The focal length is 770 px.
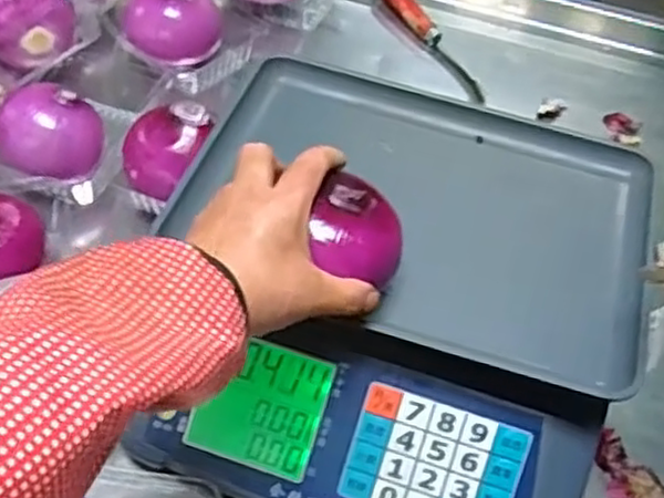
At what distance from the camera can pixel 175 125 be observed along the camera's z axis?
0.671m

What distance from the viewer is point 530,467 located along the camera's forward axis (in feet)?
1.603

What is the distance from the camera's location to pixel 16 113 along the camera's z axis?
0.676 meters

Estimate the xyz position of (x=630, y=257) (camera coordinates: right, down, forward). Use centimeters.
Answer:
(20.7, 0.6, 53.1)

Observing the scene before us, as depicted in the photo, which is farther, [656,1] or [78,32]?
[656,1]

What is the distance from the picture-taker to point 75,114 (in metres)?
0.685

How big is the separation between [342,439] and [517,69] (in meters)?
0.527

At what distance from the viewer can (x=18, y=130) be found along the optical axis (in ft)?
2.177

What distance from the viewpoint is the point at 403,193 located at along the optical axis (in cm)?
55.0

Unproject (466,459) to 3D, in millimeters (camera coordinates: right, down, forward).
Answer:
(88, 138, 494)

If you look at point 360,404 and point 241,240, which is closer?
point 241,240

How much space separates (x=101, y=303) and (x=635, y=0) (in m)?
2.305

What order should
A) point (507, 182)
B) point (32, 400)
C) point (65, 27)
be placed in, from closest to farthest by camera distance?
point (32, 400)
point (507, 182)
point (65, 27)

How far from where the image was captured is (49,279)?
12.64 inches

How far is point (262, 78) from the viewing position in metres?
0.627

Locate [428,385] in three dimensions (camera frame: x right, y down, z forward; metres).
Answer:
(0.064, 0.090, 0.500)

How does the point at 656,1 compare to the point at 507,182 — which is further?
the point at 656,1

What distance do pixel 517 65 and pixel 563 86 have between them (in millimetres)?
58

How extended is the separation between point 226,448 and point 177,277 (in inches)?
8.37

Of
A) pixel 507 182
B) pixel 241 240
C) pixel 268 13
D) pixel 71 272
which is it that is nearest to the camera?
pixel 71 272

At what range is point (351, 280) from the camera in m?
0.442

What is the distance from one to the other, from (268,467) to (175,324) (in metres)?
0.219

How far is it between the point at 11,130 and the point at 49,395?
475mm
